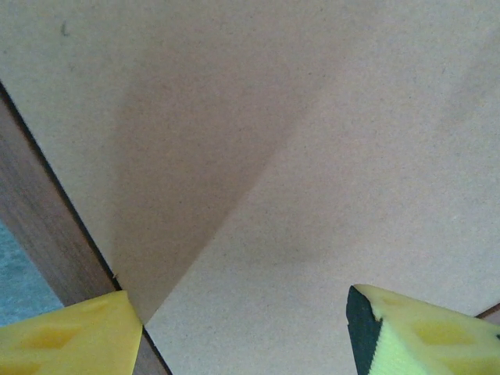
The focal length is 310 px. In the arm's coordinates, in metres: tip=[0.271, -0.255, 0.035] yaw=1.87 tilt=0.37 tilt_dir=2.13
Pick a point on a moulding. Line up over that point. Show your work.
Moulding: at (47, 250)
Where the gripper would land: (237, 278)
Gap right in the picture: about -0.054 m
Gap up in the picture: about 0.021 m
Picture right, in the arm's axes = (cos(yaw), sin(yaw)) = (cos(1.87), sin(1.87)) = (-0.295, 0.956)
Picture up, in the arm's axes = (-sin(yaw), cos(yaw)) = (-0.956, -0.295)
Move = gap right * picture right + gap up * picture up = -0.054 * (-0.295, 0.956) + 0.021 * (-0.956, -0.295) = (-0.004, -0.058) m
New position = tip + move = (0.271, -0.255) + (-0.004, -0.058) = (0.267, -0.313) m
Length of the move = sqrt((-0.004)^2 + (-0.058)^2) = 0.058 m
Already lined up (within 0.02 m)? 0.058 >= 0.02, so no
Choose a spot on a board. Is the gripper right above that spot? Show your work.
Board: at (297, 156)
Where the gripper would land: (237, 278)
Gap right in the picture: about 0.020 m
Gap up in the picture: about 0.041 m
Picture right, in the arm's axes = (cos(yaw), sin(yaw)) = (cos(1.87), sin(1.87)) = (-0.295, 0.956)
Picture up, in the arm's axes = (-sin(yaw), cos(yaw)) = (-0.956, -0.295)
Move = gap right * picture right + gap up * picture up = 0.020 * (-0.295, 0.956) + 0.041 * (-0.956, -0.295) = (-0.045, 0.007) m
New position = tip + move = (0.271, -0.255) + (-0.045, 0.007) = (0.226, -0.248) m
Length of the move = sqrt((-0.045)^2 + 0.007^2) = 0.046 m
Lined up (within 0.02 m)? 0.046 >= 0.02, so no
